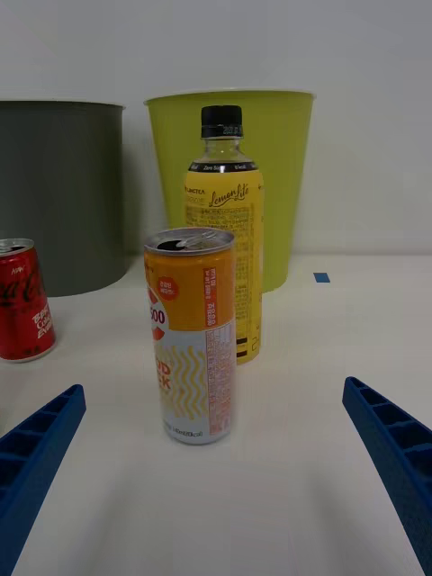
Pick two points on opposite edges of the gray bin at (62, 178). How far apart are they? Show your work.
Real span ≈ 22.4 cm
Edge pixels: (63, 102), (63, 294)
Apparent span = 294 - 102 = 192 px
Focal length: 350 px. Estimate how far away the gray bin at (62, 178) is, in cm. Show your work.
Depth = focal length · real span / apparent span = 350 · 22.4 / 192 = 40.8 cm
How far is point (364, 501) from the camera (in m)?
0.193
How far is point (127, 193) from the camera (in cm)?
56.8
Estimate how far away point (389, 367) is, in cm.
30.2
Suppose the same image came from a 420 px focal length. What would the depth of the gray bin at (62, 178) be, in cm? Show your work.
Depth = focal length · real span / apparent span = 420 · 22.4 / 192 = 49.0 cm
